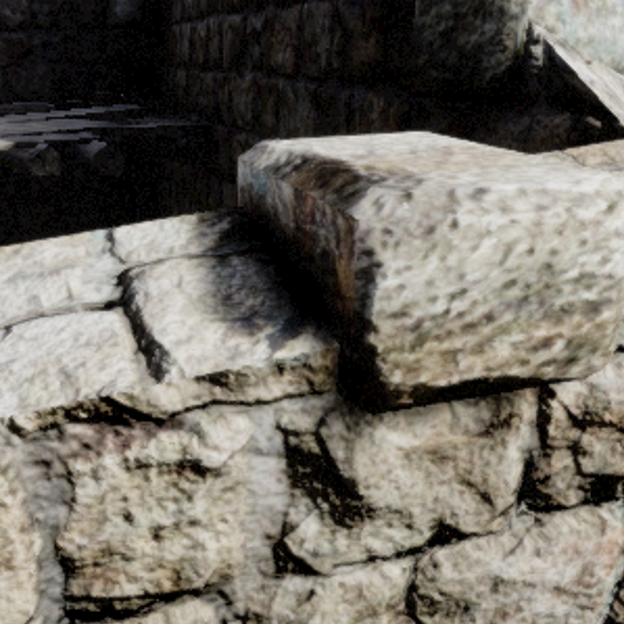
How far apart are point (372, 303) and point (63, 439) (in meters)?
0.63

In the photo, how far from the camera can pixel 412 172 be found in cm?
145

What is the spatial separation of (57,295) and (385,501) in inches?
34.7

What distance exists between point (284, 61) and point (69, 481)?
408cm

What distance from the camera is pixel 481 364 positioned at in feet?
4.65

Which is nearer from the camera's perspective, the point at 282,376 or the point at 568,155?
the point at 282,376

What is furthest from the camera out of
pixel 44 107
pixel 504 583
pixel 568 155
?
pixel 44 107

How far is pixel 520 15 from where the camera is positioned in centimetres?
261

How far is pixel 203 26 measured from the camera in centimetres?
649

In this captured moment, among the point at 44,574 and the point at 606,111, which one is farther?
the point at 606,111

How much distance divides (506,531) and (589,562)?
0.35 m

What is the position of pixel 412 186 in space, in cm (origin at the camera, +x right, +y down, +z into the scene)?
(18, -24, 131)

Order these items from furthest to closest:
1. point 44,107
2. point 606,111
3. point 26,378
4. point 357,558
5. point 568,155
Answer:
point 44,107 > point 606,111 > point 568,155 > point 357,558 > point 26,378

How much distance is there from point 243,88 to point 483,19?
3194 millimetres

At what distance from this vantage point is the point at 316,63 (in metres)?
4.29

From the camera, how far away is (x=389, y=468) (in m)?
1.54

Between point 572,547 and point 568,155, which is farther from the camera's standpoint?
point 568,155

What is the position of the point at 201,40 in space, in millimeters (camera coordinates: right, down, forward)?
(-1142, -2727, 6601)

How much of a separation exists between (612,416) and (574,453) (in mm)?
130

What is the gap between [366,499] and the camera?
5.07 feet

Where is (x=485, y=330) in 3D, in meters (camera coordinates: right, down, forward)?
(0.34, 0.04, 1.39)

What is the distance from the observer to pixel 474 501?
1680 mm

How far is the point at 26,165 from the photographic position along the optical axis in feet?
17.7
